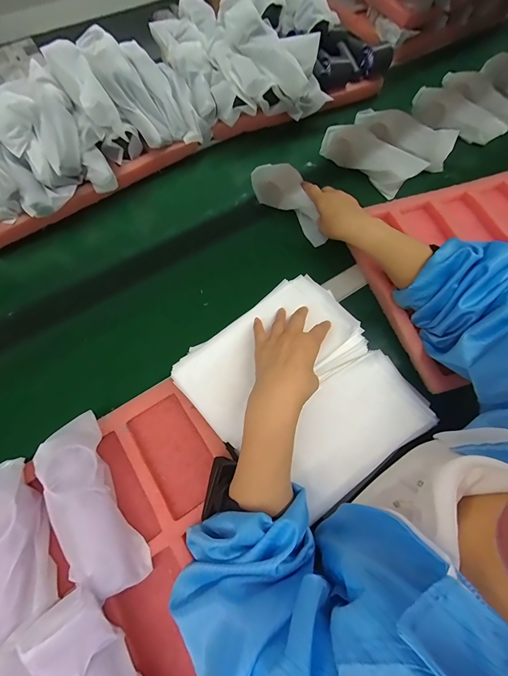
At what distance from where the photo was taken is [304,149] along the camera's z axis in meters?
0.692

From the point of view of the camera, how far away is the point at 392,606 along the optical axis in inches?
6.73

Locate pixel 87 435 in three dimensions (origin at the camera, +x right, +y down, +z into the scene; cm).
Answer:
(-20.0, 11.7, 36.2)

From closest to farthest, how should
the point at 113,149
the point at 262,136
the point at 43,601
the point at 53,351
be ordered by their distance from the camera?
the point at 43,601 < the point at 53,351 < the point at 113,149 < the point at 262,136

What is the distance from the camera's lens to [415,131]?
588 millimetres

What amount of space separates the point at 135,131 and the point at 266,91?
0.264m

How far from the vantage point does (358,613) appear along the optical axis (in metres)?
0.178

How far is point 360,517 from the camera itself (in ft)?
0.982

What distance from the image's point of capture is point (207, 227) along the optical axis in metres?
0.562

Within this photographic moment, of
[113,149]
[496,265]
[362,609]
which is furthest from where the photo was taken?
[113,149]

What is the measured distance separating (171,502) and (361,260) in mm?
460

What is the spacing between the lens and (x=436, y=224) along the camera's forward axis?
1.748ft

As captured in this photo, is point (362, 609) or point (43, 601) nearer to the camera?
point (362, 609)

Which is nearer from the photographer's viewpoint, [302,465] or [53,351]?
[302,465]

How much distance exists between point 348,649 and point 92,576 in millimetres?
269

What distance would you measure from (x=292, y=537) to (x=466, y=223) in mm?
582

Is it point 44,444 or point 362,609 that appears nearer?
point 362,609

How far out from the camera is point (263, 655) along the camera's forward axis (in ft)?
0.672

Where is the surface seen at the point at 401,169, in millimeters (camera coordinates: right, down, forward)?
(272, -312, 557)

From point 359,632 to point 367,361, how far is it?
30.8 centimetres

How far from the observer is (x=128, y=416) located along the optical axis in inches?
15.84

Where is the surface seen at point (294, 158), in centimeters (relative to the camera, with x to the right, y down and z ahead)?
(9.5, -42.1, 70.6)

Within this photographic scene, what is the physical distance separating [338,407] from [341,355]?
71mm
